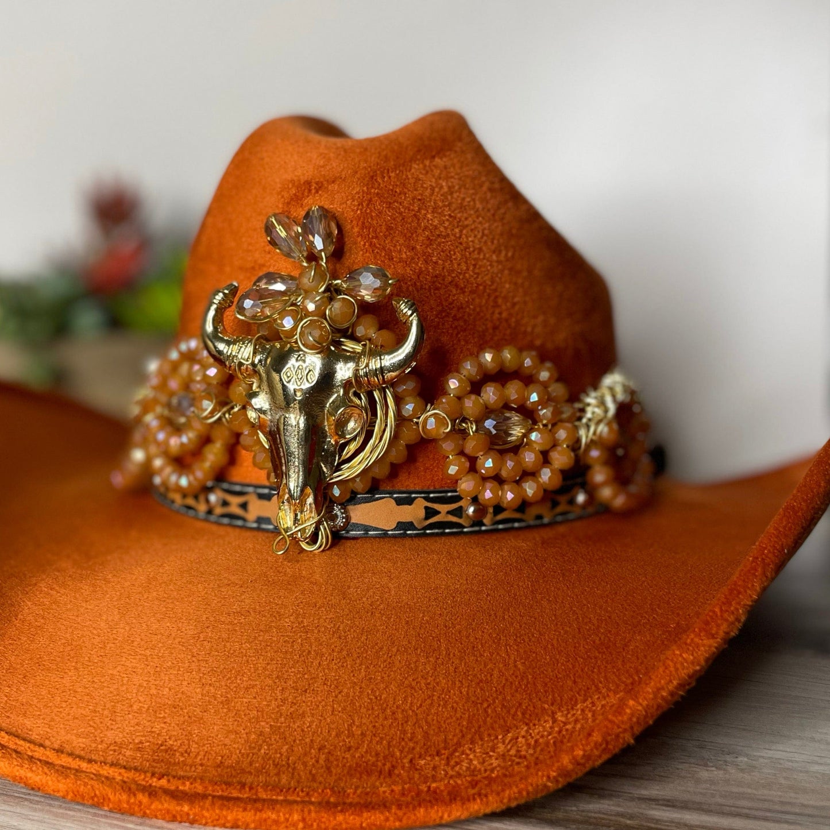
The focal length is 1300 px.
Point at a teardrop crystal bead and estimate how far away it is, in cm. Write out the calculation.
Location: (267, 297)
Opposite edges: (236, 315), (296, 278)
Apparent span = √((296 - 236)² + (315 - 278)²) = 70 px
Actual span ≈ 2.2 cm
Distance from the camera = focal length × actual span / apparent span = 1300 × 2.2 / 70 = 40.9 cm
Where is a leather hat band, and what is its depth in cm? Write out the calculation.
Location: (385, 510)
Opposite edges: (156, 497), (601, 510)
Apparent span = √((601 - 156)² + (510 - 497)²) = 445 px
Actual span ≈ 14.9 cm
Distance from the camera = focal length × actual span / apparent span = 1300 × 14.9 / 445 = 43.5 cm
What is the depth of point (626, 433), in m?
0.476
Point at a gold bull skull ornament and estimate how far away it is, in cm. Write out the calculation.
Location: (313, 373)
Opposite edges: (306, 212), (324, 548)
Apparent span = √((324 - 306)² + (548 - 212)²) = 336 px
Actual span ≈ 10.7 cm
Distance from the camera = focal length × actual span / apparent span = 1300 × 10.7 / 336 = 41.4 cm
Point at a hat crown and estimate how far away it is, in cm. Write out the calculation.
Location: (412, 238)
Opposite edges: (223, 175), (608, 311)
Apparent span = √((608 - 223)² + (311 - 175)²) = 408 px
Actual span ≈ 13.7 cm
Distance from the camera = focal length × actual span / apparent span = 1300 × 13.7 / 408 = 43.7 cm
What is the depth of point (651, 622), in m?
0.381
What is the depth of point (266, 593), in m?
0.401
